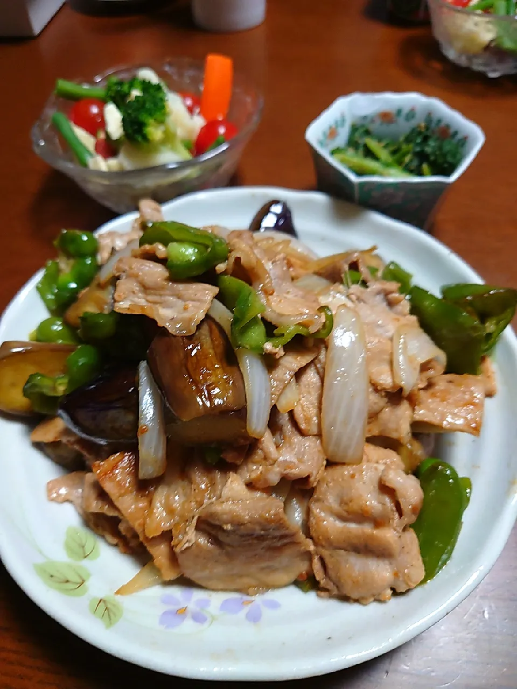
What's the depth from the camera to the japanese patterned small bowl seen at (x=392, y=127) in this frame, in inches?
It's 16.5 in away.
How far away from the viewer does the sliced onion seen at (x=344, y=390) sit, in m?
It's about 0.279 m away.
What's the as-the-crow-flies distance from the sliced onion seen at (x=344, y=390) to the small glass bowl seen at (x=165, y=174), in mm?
Approximately 172 mm.
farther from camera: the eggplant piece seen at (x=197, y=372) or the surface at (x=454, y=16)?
the surface at (x=454, y=16)
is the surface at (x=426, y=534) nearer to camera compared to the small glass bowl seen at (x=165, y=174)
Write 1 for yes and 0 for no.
1
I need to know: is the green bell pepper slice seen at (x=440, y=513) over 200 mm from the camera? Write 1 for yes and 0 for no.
1
